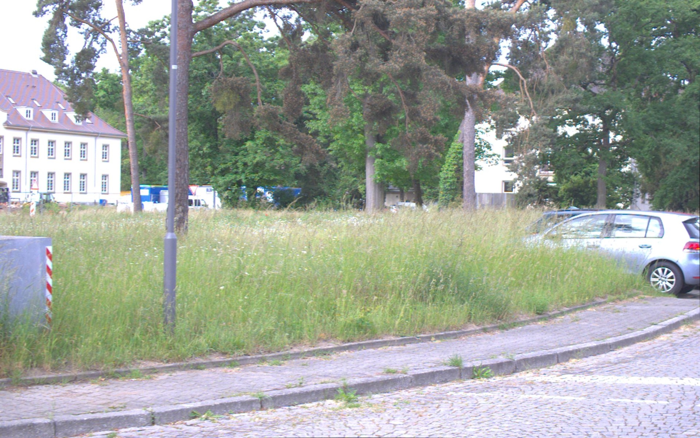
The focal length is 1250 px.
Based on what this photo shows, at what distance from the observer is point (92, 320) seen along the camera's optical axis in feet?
35.2

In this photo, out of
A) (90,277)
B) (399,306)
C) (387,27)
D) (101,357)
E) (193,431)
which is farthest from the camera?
(387,27)

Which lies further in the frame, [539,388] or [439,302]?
[439,302]

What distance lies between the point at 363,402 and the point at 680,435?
2.61 m

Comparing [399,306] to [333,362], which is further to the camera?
[399,306]

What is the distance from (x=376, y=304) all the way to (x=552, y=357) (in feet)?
6.77

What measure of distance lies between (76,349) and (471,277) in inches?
230

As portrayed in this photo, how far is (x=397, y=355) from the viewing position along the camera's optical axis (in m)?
12.4

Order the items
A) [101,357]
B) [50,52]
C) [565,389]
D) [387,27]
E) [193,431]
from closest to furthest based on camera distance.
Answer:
[193,431], [101,357], [565,389], [387,27], [50,52]

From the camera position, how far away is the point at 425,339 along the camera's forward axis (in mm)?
13129

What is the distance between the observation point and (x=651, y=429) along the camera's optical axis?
8720 mm

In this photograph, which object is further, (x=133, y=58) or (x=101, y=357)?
(x=133, y=58)

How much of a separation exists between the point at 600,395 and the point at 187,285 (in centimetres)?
495

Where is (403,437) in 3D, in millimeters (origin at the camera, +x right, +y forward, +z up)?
(381, 8488, -1501)

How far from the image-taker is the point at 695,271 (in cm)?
2098

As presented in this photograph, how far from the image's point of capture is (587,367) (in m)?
12.8

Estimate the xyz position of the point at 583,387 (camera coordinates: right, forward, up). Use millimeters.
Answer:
(2100, 11102, -1529)

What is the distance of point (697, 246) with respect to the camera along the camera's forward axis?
21.1m

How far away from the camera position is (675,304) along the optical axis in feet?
62.6

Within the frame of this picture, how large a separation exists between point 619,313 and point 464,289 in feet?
11.6

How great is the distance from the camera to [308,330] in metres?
12.2

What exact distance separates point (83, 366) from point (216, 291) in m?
3.63

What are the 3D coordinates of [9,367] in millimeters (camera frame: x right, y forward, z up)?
(-2676, 9885, -1200)
